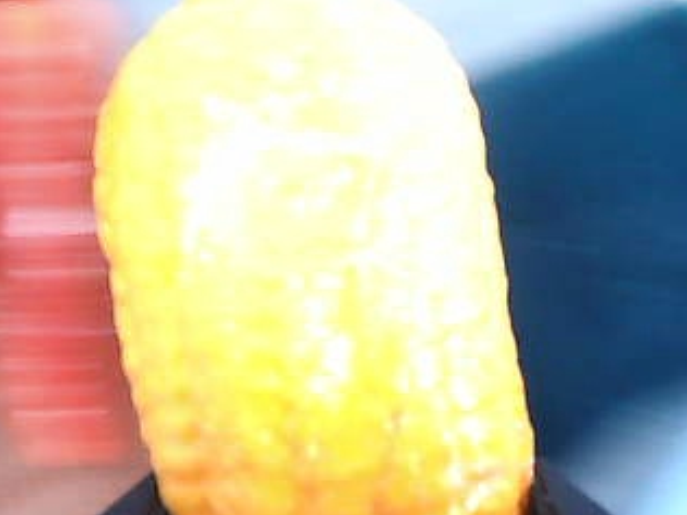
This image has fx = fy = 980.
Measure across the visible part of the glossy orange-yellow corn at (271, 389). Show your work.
Actual size ≈ 4.0 cm
Opposite edges: (140, 411), (513, 349)
Size in the image = √((513 − 140)² + (411 − 349)²) = 378 px
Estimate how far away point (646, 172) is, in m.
0.429
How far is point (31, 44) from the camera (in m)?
0.270
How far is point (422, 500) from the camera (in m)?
0.096
